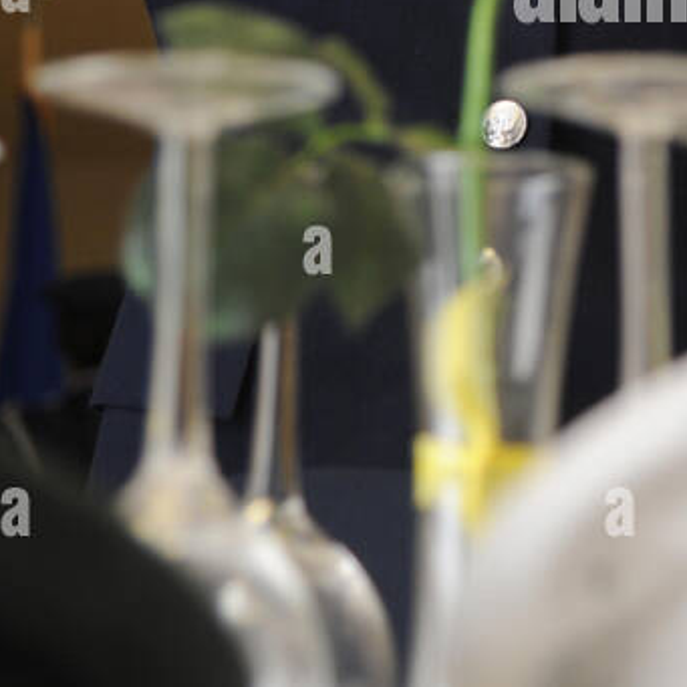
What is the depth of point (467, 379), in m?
0.664
